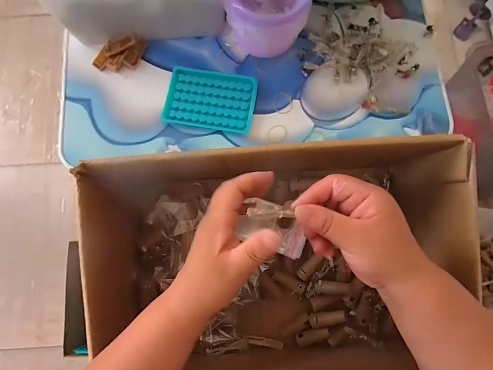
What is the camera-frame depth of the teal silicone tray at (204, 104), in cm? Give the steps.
Opposite edges: (166, 95), (254, 108)
Actual size across the line of sight ≈ 13.6 cm
Size in pixels = sqrt((254 - 166)^2 + (108 - 95)^2) = 89 px
Focal length ≈ 280 px
Depth = focal length * actual size / size in pixels = 280 * 13.6 / 89 = 42.8 cm
